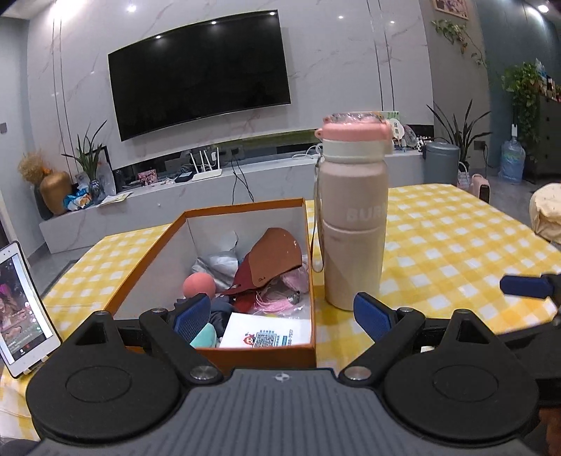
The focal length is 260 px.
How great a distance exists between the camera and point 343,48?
4.517 ft

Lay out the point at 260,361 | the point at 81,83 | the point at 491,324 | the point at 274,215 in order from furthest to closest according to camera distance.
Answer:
1. the point at 81,83
2. the point at 274,215
3. the point at 491,324
4. the point at 260,361

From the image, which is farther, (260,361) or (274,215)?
(274,215)

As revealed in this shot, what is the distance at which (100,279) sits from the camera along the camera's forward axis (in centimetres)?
45.3

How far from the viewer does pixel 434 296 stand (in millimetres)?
315

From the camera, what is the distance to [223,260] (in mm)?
392

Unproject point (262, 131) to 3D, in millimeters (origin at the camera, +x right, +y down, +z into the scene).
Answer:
(-125, -659, 1606)

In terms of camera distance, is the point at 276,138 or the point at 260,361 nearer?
the point at 260,361

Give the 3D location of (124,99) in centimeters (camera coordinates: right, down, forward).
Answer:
(-101.1, -86.6, 130.2)

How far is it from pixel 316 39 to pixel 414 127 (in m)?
0.940

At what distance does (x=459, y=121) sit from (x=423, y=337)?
2.282m

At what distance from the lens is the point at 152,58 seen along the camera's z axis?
1213 mm

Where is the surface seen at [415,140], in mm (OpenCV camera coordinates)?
(938, -657, 1604)

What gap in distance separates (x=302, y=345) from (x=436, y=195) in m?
0.644

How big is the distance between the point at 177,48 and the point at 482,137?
2455 mm

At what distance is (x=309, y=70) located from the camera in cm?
144.0

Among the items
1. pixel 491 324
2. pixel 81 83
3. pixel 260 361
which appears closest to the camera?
pixel 260 361

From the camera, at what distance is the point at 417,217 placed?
52.9cm

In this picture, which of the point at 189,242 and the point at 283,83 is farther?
the point at 283,83

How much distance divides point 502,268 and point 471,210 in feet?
0.796

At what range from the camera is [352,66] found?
143.7 cm

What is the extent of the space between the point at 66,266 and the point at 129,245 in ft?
4.342

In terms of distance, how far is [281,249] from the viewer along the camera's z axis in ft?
1.181
